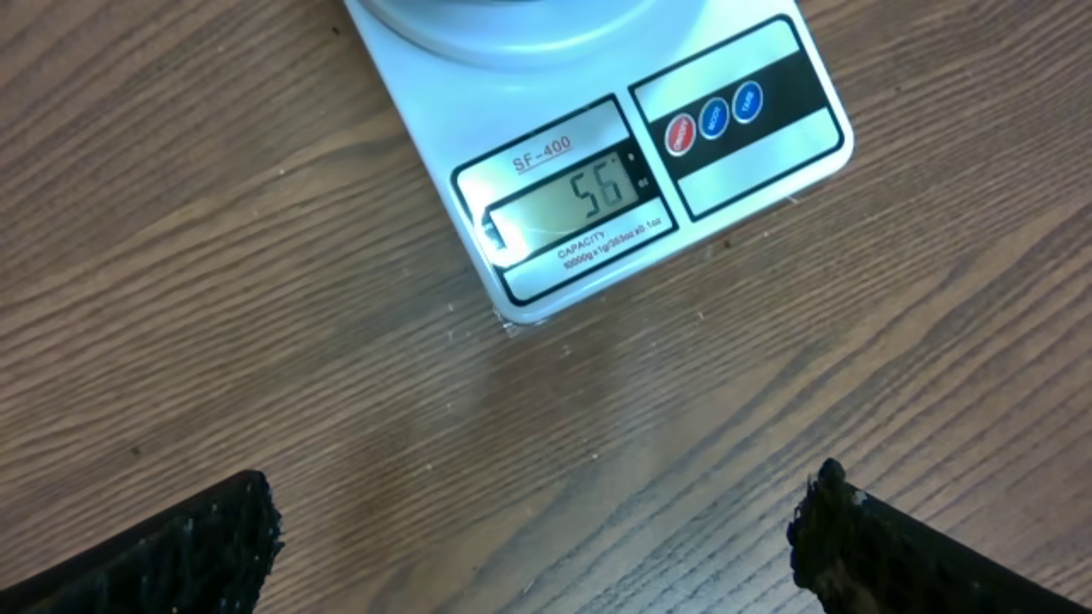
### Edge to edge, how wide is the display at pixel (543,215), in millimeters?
About 21 mm, judging by the image.

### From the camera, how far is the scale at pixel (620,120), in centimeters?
20.4 cm, roughly.

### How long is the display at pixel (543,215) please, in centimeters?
My estimate is 5.5 cm.

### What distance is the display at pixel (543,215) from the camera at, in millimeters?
Depth: 203 mm.

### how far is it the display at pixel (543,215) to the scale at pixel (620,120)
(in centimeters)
About 4.5 cm apart.

